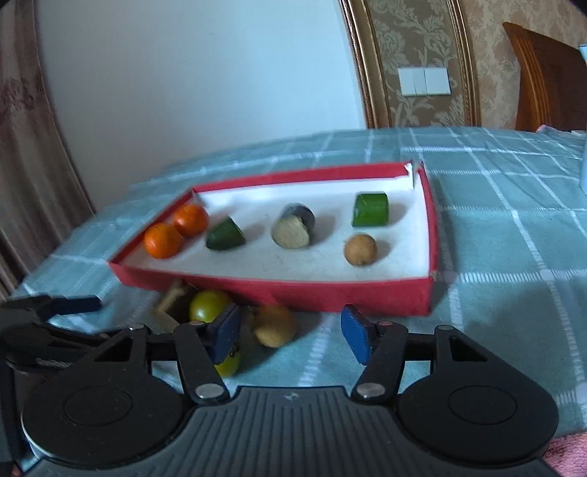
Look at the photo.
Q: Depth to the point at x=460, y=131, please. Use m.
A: 0.462
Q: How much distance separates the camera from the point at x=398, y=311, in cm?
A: 16.3
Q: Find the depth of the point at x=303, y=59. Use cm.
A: 73.0
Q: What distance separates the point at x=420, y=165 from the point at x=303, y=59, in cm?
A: 68.9
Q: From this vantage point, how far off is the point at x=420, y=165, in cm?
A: 26.9
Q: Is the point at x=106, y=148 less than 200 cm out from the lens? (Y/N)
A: Y
